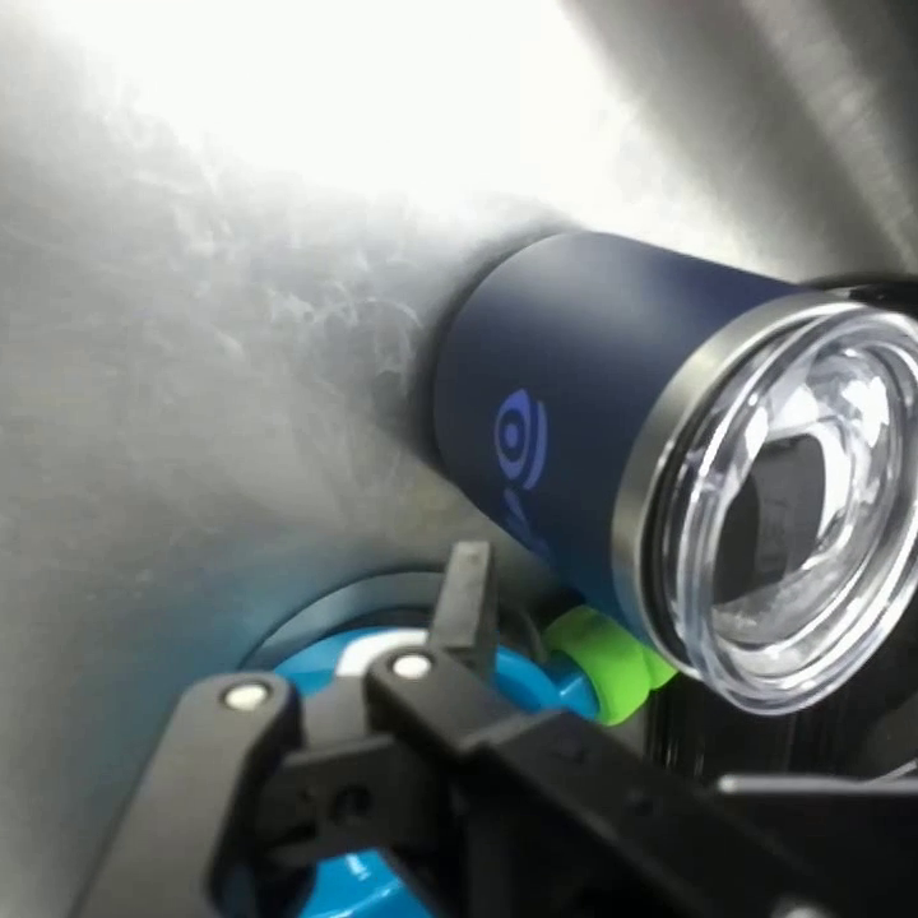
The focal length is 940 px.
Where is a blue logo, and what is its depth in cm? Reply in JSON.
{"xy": [522, 416], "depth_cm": 20.9}
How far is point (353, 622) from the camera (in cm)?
26.2
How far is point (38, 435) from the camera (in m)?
0.201
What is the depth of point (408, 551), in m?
0.265
